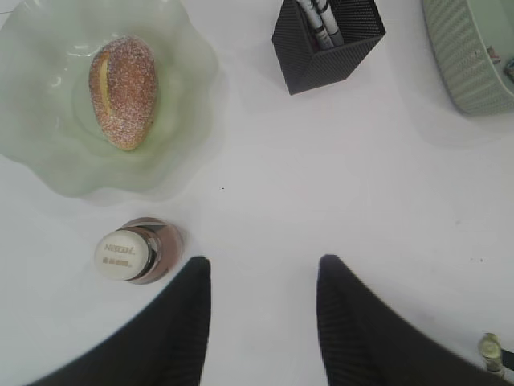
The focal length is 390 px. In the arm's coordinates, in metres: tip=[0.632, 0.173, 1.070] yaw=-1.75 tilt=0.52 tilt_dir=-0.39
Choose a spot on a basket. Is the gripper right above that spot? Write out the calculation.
Basket: at (470, 57)
Where the gripper would land: (226, 248)
Offset right in the picture ≈ 0.244 m
Offset up in the picture ≈ 0.198 m
Picture right, in the arm's axes = (cos(yaw), sin(yaw)) = (cos(-1.75), sin(-1.75)) = (-0.178, -0.984)
Picture up, in the arm's axes = (-sin(yaw), cos(yaw)) = (0.984, -0.178)
Move = offset right × picture right + offset up × picture up = 0.244 × (-0.178, -0.984) + 0.198 × (0.984, -0.178) = (0.151, -0.275) m
Goal = tip + move = (0.632, 0.173) + (0.151, -0.275) = (0.783, -0.102) m
Distance to move = √(0.151² + (-0.275)²) = 0.314 m
Lined up (within 0.02 m)? 0.314 ≥ 0.02, so no
